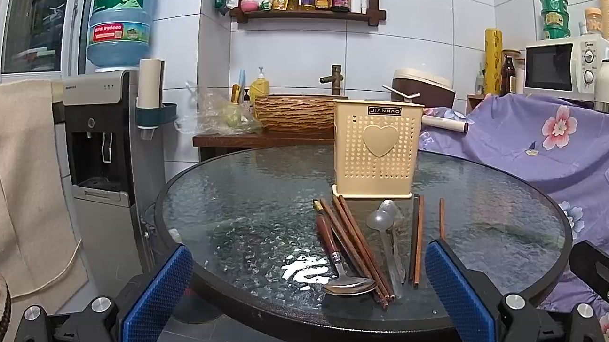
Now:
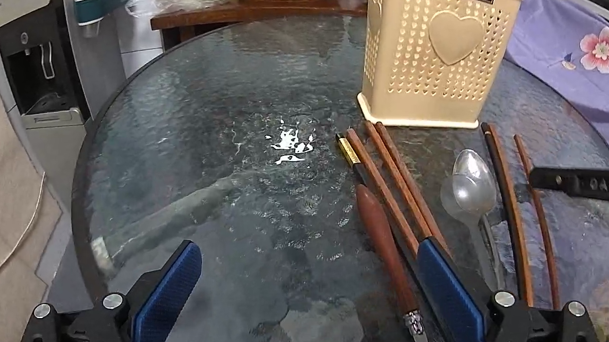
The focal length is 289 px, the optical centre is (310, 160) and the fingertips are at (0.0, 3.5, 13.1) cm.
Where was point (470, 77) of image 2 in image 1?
[396, 163]
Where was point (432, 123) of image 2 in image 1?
[378, 196]
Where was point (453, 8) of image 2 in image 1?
[375, 123]
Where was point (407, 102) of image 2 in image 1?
[357, 182]
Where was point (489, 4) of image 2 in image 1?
[398, 116]
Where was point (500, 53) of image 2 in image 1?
[415, 145]
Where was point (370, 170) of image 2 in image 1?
[327, 212]
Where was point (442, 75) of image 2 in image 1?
[376, 164]
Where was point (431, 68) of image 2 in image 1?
[369, 160]
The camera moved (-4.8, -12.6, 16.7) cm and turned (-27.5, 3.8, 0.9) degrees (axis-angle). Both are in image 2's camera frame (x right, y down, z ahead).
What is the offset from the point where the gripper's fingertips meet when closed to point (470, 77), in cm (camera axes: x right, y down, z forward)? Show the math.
In image 1: (396, 163)
Lens distortion: too large to triangulate
Depth ≈ 24.0 cm
Right of the camera ≈ 15.5 cm
Down from the camera ≈ -8.0 cm
Offset = (right, down, depth) − fingertips = (15.5, -8.0, 24.0) − (0.0, 3.5, 13.1) = (15.5, -11.5, 10.9) cm
Between the fingers? no
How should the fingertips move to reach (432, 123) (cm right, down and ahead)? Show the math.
In image 1: (378, 196)
Lens distortion: too large to triangulate
Depth ≈ 27.2 cm
Right of the camera ≈ 12.4 cm
Down from the camera ≈ -3.7 cm
Offset = (right, down, depth) − fingertips = (12.4, -3.7, 27.2) − (0.0, 3.5, 13.1) = (12.4, -7.2, 14.1) cm
Between the fingers? no
